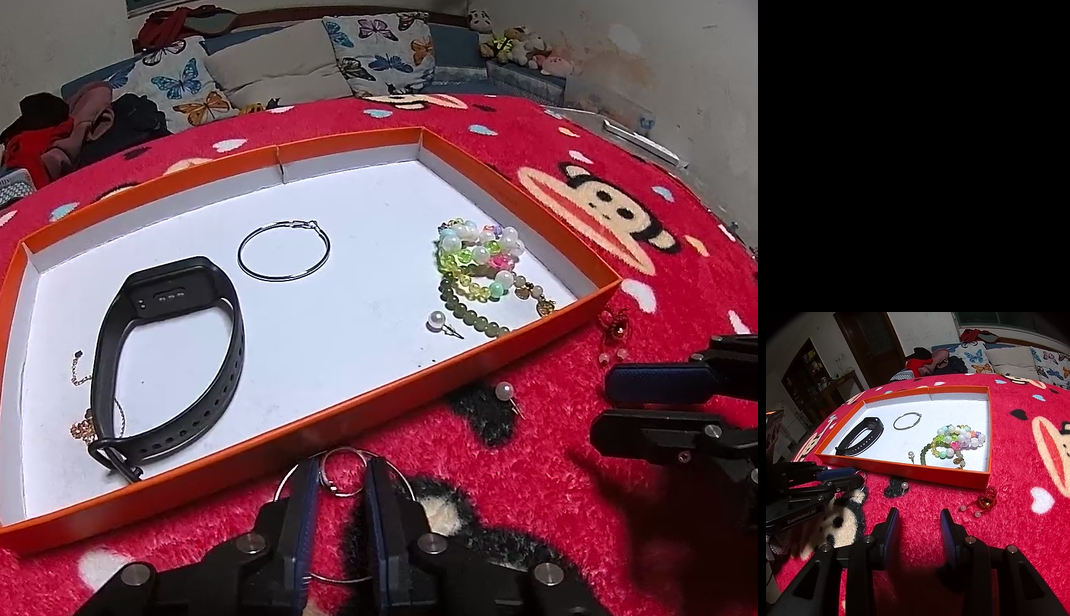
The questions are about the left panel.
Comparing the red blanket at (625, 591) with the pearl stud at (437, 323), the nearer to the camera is the red blanket.
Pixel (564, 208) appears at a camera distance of 28 cm.
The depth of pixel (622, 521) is 11 cm.
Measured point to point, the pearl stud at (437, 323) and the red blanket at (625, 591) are 14 cm apart.
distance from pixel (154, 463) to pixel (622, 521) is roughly 19 cm
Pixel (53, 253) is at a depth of 18 cm.
